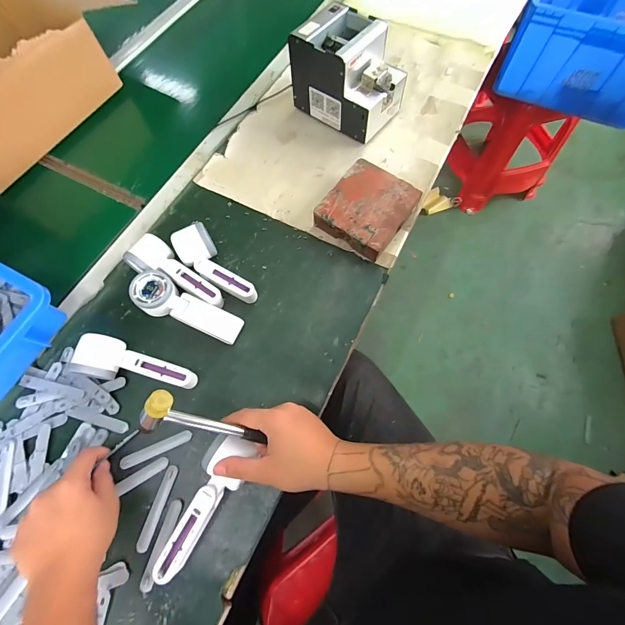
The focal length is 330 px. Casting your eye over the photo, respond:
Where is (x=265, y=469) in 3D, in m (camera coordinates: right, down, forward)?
(-0.053, 0.172, 0.383)

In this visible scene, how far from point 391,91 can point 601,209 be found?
4.626ft

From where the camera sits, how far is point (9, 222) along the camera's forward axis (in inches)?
26.22

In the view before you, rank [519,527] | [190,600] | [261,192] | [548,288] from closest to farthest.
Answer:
[519,527], [190,600], [261,192], [548,288]

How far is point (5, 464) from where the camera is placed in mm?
458

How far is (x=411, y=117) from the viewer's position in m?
0.66

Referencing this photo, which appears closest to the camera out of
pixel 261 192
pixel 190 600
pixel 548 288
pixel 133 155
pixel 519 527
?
pixel 519 527

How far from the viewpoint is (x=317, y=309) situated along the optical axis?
529 millimetres

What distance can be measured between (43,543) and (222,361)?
10.31 inches

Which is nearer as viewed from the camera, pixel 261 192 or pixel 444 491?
pixel 444 491

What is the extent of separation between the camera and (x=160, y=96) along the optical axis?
2.588ft

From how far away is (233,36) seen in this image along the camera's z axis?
1.32 metres

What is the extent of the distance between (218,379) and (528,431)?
1167 mm

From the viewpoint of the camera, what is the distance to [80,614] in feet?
1.08

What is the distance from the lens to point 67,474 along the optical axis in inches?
15.28

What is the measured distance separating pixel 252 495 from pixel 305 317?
251 mm

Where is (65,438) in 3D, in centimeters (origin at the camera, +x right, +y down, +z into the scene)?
(-34.2, 17.2, 47.6)

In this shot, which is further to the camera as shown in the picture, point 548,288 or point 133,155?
point 548,288

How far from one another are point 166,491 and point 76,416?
0.17 metres

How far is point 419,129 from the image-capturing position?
25.50 inches

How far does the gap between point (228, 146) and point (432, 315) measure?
0.97m

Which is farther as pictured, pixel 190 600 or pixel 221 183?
pixel 221 183

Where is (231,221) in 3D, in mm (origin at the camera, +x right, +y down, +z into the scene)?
(-147, -166, 594)
